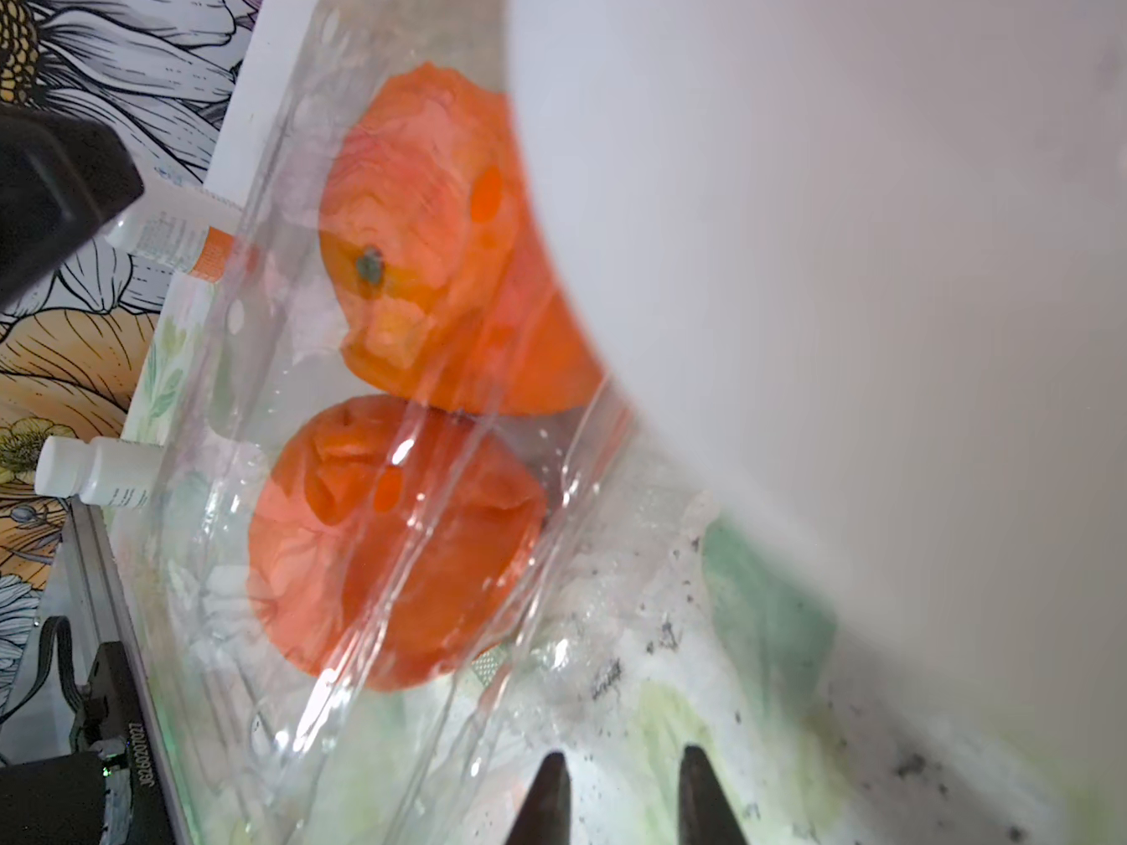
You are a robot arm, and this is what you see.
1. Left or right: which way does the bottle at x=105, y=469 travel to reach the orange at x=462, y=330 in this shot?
right
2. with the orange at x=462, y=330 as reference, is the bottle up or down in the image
down
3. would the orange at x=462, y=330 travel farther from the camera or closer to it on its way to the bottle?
farther
